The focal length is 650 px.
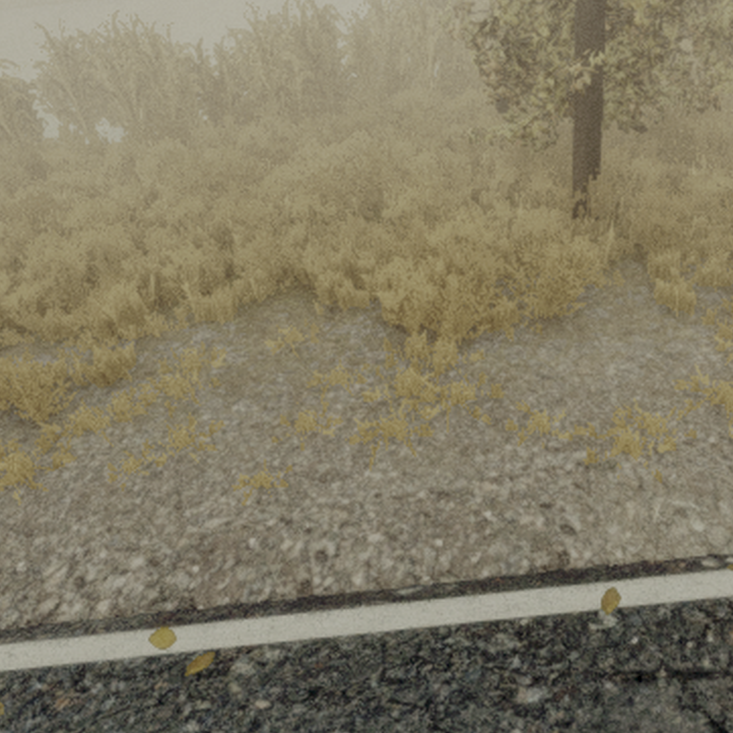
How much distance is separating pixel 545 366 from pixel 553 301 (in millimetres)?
741

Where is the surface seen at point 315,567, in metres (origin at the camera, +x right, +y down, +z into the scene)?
(-0.29, 1.21, 3.91)

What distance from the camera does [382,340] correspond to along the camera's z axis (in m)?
5.79

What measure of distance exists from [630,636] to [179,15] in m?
31.1

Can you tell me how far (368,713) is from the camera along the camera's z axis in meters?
3.00

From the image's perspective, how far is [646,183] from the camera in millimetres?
7274

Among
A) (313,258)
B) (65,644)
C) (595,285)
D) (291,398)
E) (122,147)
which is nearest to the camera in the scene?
(65,644)

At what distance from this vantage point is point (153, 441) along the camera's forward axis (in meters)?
5.17

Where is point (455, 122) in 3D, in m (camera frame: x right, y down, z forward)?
(1.40, -3.73, 9.95)

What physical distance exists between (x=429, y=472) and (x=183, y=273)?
13.1ft

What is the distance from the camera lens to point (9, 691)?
136 inches

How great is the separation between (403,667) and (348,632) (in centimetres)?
36

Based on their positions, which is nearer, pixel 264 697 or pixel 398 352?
pixel 264 697

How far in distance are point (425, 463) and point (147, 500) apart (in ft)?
6.40

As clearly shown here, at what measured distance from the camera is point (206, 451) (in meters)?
4.97

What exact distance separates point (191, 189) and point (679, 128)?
21.0 feet

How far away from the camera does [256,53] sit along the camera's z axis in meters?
10.3

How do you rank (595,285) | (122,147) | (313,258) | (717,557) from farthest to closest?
(122,147), (313,258), (595,285), (717,557)

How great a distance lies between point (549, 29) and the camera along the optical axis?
257 inches

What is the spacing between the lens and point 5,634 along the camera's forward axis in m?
3.85

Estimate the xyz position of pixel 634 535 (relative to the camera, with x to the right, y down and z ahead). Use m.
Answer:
(1.58, 0.99, 3.68)

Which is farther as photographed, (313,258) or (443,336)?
(313,258)

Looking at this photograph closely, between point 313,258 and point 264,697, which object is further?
point 313,258
